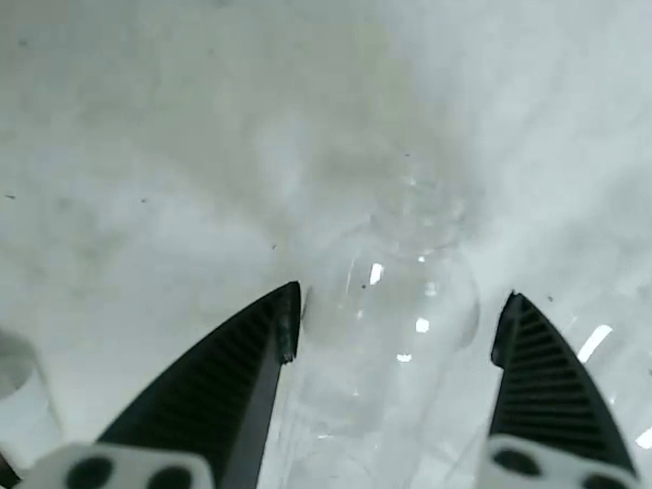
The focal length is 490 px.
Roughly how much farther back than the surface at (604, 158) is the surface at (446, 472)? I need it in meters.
0.050
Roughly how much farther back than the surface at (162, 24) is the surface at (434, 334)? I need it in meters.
0.030
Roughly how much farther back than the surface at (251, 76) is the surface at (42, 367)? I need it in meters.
0.048
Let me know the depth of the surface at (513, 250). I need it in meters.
0.137
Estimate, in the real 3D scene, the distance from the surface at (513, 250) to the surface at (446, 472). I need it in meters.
0.089
